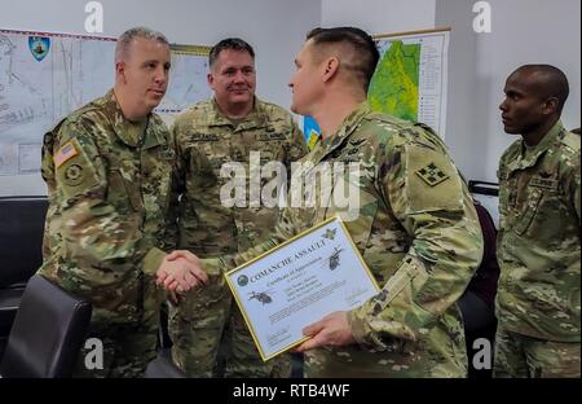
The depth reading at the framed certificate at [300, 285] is 210 cm.
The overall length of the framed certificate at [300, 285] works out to 30 cm.
